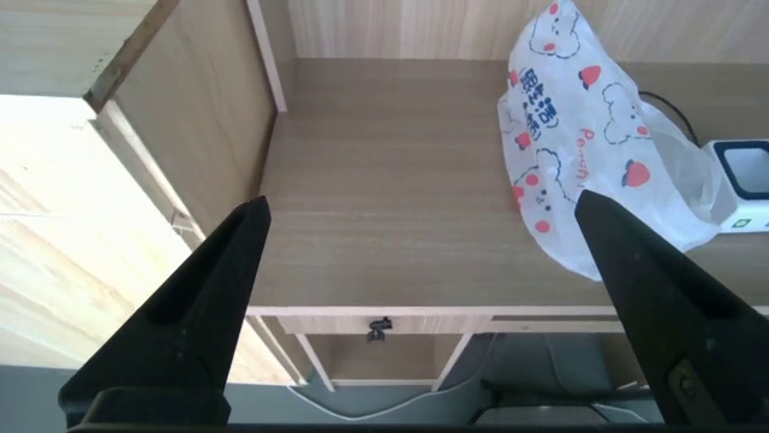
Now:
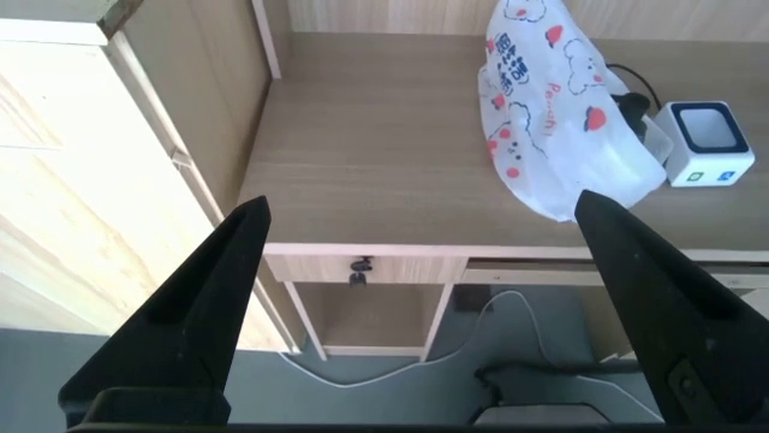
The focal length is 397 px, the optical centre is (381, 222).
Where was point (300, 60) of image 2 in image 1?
[307, 90]
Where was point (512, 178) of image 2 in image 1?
[542, 233]
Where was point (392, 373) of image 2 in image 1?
[402, 403]
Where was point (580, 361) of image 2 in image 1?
[597, 388]
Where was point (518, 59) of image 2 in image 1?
[546, 100]
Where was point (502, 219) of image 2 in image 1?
[533, 274]
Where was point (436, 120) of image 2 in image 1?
[456, 159]
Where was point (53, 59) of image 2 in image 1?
[34, 132]
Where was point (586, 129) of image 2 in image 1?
[625, 184]
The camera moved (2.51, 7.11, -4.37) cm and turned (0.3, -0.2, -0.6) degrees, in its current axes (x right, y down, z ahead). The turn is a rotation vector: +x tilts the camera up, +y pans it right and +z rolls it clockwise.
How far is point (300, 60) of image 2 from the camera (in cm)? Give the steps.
In image 1: (307, 90)
Lens distortion: small
Without the rotation = (307, 90) rotated by (-0.3, 0.2, 0.6) degrees = (310, 92)
Shift in y = 92 - 60 = 32 px
Pixels from centre = 92 - 222 = -130 px
Depth = (focal length * move down - pixels from centre * move ahead) / shift = (397 * 7.11 - (-130) * (-4.37)) / 32 = (2822.67 - 568.1) / 32 = 2254.57 / 32 = 70.5 cm
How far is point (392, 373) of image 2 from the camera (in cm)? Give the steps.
In image 1: (402, 403)
Lens distortion: small
Without the rotation = (402, 403) rotated by (-0.3, 0.2, 0.6) degrees = (402, 406)
Shift in y = 406 - 373 = 33 px
Pixels from centre = 406 - 222 = 184 px
Depth = (focal length * move down - pixels from centre * move ahead) / shift = (397 * 7.11 - 184 * (-4.37)) / 33 = (2822.67 - (-804.08)) / 33 = 3626.75 / 33 = 109.9 cm
